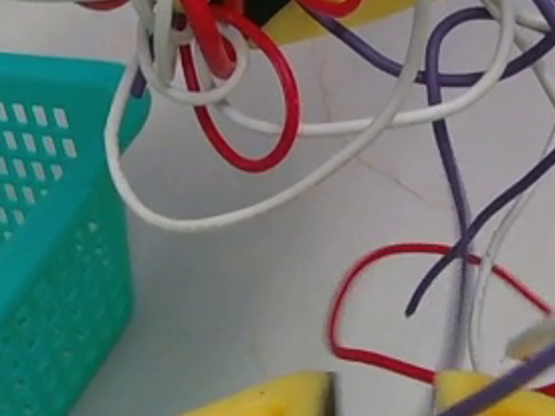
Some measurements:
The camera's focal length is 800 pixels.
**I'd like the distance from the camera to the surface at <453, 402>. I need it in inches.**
About 3.2 in

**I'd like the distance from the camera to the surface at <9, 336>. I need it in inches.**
About 10.3 in

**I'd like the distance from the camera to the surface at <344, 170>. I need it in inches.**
About 15.4 in

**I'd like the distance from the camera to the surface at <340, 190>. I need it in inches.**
About 15.0 in

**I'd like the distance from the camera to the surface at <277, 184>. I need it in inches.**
About 15.6 in

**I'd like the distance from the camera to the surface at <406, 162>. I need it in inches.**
About 15.1 in

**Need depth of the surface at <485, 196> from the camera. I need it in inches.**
About 14.0 in

